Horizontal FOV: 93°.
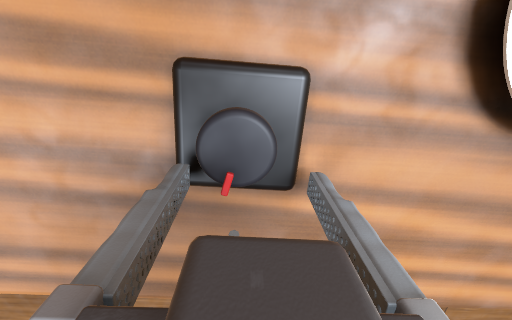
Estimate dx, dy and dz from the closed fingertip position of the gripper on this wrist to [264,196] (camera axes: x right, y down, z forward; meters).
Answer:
(0.011, 0.016, 0.025)

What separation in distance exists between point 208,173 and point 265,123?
0.04 metres

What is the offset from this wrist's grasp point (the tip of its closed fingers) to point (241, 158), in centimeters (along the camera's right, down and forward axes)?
(-0.3, -1.4, -3.8)

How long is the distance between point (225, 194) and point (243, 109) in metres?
0.05

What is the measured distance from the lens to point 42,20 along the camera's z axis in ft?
0.48

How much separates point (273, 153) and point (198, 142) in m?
0.04

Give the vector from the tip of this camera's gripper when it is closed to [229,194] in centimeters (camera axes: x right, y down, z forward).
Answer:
(-1.7, 1.4, 2.4)

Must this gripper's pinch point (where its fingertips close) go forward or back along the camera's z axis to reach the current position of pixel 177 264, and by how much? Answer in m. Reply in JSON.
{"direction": "forward", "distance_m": 0.047}

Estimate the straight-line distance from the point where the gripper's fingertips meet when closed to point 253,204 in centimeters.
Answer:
3.6

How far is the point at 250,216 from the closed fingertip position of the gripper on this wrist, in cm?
4.6

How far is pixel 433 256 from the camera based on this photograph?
0.22m

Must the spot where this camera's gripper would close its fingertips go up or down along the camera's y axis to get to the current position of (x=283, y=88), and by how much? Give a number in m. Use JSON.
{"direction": "up", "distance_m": 0.058}

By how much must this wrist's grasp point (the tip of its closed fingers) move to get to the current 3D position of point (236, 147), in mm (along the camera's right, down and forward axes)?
(-6, -20, -41)

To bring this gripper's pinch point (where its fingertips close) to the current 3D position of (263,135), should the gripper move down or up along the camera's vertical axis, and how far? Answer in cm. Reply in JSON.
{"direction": "up", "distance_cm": 2.6}

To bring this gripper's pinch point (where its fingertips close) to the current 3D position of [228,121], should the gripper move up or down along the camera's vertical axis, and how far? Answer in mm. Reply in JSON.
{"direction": "up", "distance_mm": 32}

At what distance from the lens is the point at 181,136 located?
0.541 feet

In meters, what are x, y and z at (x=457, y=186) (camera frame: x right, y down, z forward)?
(0.160, 0.021, 0.195)

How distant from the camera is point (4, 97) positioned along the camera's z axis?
161mm

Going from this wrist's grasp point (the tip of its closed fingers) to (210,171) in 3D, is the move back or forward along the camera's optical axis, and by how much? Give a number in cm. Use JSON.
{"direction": "back", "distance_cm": 3.6}

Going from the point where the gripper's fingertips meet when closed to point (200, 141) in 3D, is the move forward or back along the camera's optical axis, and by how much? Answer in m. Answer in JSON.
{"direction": "back", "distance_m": 0.042}
